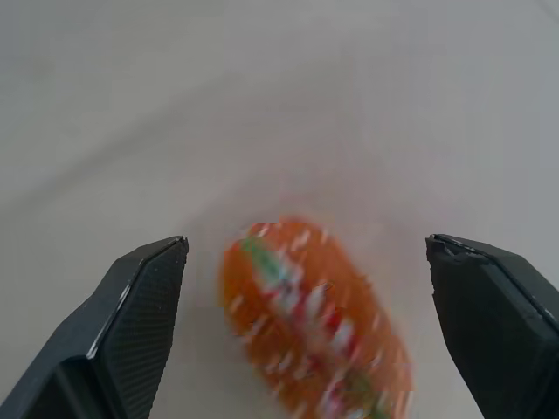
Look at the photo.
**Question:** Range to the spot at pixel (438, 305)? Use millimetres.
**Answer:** About 91 millimetres

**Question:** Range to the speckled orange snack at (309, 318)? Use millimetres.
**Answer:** About 98 millimetres

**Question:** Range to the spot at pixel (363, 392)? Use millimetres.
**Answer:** About 96 millimetres

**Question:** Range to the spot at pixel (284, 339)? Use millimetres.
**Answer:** About 99 millimetres

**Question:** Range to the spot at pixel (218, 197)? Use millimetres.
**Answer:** About 126 millimetres

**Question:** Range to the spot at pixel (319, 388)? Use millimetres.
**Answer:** About 97 millimetres

